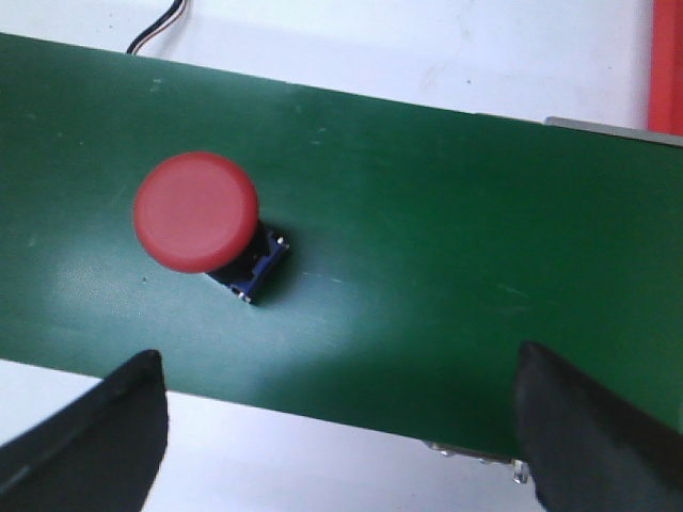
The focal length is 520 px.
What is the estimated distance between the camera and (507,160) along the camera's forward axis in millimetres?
242

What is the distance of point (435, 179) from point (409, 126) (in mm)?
29

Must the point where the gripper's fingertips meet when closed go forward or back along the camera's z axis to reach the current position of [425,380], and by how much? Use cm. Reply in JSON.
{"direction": "forward", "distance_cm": 10.4}

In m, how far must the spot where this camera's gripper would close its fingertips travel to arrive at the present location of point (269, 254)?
0.098

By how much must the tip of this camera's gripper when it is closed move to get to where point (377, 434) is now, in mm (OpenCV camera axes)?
(18, 70, 164)

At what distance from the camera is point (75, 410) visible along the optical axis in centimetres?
8.7

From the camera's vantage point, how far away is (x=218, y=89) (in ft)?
0.812

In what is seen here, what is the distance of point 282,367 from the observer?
0.220 metres

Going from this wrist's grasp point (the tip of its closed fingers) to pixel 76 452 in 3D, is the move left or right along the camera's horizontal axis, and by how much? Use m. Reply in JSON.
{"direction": "left", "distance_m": 0.042}

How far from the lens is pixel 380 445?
0.918 feet

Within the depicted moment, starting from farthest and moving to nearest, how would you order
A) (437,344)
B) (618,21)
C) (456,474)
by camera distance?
(618,21) → (456,474) → (437,344)

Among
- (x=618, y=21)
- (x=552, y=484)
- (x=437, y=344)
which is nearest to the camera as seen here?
(x=552, y=484)

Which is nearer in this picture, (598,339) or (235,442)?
(598,339)

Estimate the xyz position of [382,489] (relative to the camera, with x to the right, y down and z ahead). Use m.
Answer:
(0.023, 0.128, 0.275)

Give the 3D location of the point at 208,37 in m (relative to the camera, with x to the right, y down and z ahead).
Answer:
(-0.081, -0.129, 0.332)

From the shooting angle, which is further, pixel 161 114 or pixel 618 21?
pixel 618 21

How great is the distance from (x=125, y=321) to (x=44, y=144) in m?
0.091

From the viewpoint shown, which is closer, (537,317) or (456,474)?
(537,317)

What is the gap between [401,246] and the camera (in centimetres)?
23.3

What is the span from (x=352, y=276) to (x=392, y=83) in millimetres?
152

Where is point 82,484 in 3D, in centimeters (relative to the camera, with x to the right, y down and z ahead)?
(-3.8, 3.6, 7.9)

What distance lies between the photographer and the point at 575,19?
34.0 centimetres

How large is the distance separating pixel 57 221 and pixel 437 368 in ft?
0.579

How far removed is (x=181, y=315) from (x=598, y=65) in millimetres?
289

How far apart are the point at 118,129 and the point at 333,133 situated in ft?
0.322

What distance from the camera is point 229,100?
0.809ft

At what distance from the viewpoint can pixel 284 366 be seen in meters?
0.220
